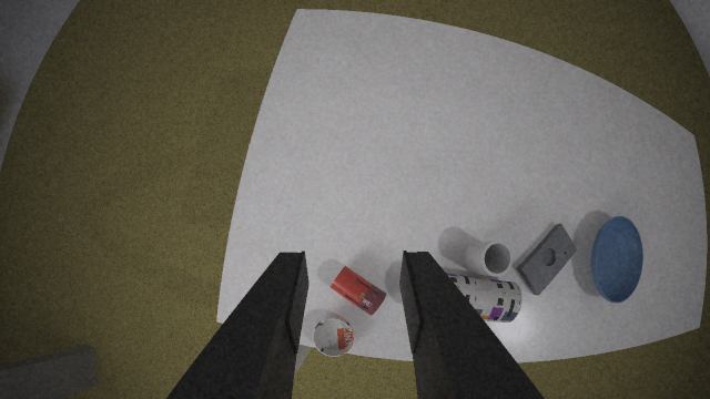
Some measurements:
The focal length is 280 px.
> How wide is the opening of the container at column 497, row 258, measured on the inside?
3.5 cm
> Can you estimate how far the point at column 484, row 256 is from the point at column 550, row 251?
14.5 cm
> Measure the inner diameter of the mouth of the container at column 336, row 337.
4.7 cm
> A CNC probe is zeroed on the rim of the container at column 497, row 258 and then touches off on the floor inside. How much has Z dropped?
5.5 cm
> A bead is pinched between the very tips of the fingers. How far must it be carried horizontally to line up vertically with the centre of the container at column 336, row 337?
10.3 cm
